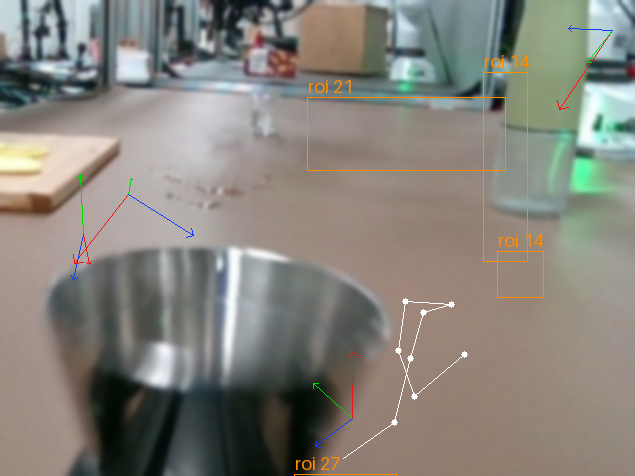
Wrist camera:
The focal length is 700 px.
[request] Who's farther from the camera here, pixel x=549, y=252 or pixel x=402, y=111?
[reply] pixel x=402, y=111
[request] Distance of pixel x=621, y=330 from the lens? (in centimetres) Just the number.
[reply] 42.9
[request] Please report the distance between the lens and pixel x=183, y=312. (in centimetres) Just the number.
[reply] 13.2
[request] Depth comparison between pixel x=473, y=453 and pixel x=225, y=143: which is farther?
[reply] pixel x=225, y=143
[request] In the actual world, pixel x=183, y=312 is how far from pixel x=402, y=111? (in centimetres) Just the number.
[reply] 162.7
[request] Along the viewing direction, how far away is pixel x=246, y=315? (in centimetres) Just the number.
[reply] 13.8
